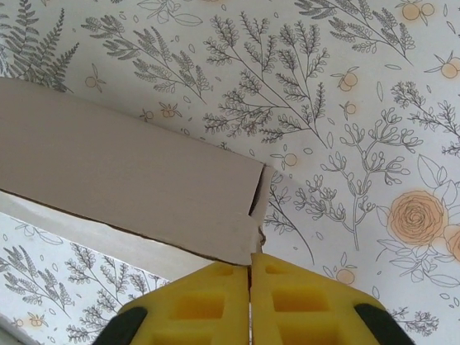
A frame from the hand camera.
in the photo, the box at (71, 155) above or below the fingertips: above
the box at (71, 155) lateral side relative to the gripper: left
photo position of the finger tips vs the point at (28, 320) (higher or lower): higher
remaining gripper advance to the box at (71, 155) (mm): 40
